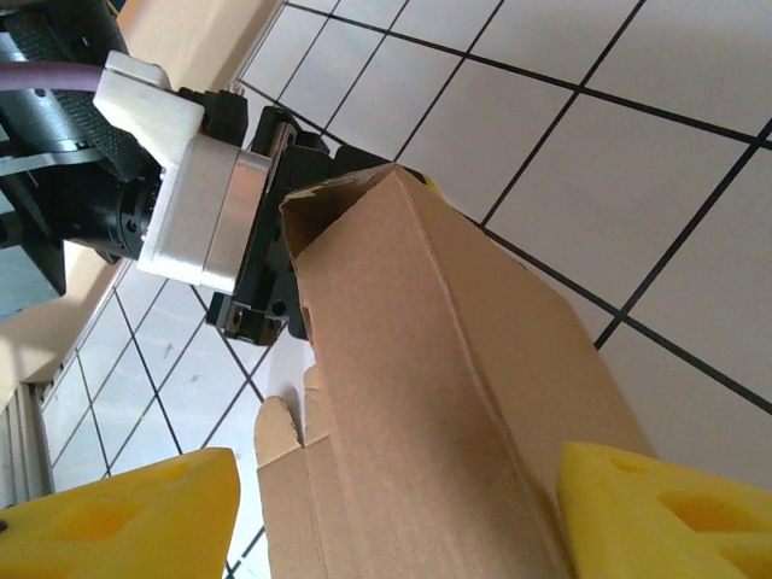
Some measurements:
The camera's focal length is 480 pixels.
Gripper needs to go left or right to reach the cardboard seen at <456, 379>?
right
